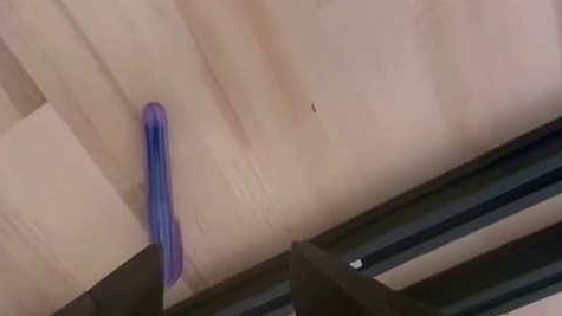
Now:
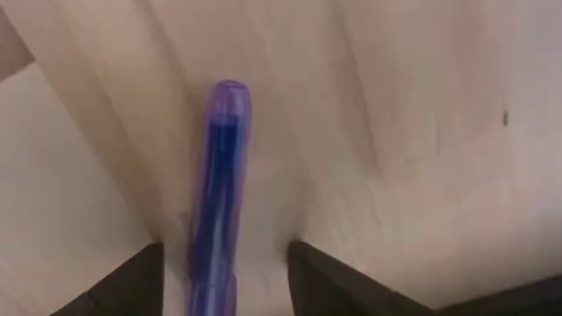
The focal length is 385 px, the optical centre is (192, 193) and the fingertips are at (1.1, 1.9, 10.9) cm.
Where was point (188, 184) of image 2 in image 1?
[141, 165]
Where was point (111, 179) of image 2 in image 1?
[98, 168]
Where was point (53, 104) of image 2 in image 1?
[59, 124]
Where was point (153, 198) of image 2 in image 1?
[122, 176]
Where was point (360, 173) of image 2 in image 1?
[241, 149]
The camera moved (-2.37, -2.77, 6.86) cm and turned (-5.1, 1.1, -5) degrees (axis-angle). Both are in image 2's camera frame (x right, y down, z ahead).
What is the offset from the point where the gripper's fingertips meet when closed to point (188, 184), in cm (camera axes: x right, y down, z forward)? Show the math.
Same point in image 1: (141, 165)
Lens distortion: small
Corrected for the turn = (141, 165) rotated by (5.1, -1.1, 5) degrees = (137, 125)
Shift in y = 125 - 184 = -59 px
Pixels from centre = 125 - 193 = -68 px
Depth = (focal length * move down - pixels from centre * move ahead) / shift = (385 * (-2.77) - (-68) * 6.86) / (-59) = (-1066.45 - (-466.48)) / (-59) = -599.97 / (-59) = 10.2 cm
Right of the camera = (x - centre x) * depth / focal length = (188 - 192) * 10.2 / 385 = -0.1 cm
Down from the camera = (y - centre y) * depth / focal length = (184 - 193) * 10.2 / 385 = -0.2 cm
Offset = (right, down, depth) - fingertips = (-0.1, -0.2, 10.2) - (1.1, 1.9, 10.9) = (-1.2, -2.1, -0.7) cm
Is that point where the fingertips would close? no
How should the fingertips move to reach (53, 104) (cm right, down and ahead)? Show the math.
Same point in image 1: (59, 124)
Lens distortion: small
Corrected for the turn = (59, 124) rotated by (5.1, -1.1, 5) degrees = (56, 75)
Shift in y = 75 - 104 = -29 px
Pixels from centre = 75 - 193 = -118 px
Depth = (focal length * move down - pixels from centre * move ahead) / shift = (385 * (-2.77) - (-118) * 6.86) / (-29) = (-1066.45 - (-809.48)) / (-29) = -256.97 / (-29) = 8.9 cm
Right of the camera = (x - centre x) * depth / focal length = (53 - 192) * 8.9 / 385 = -3.2 cm
Down from the camera = (y - centre y) * depth / focal length = (104 - 193) * 8.9 / 385 = -2.1 cm
Offset = (right, down, depth) - fingertips = (-3.2, -2.1, 8.9) - (1.1, 1.9, 10.9) = (-4.3, -4.0, -2.0) cm
Is that point where the fingertips would close? no
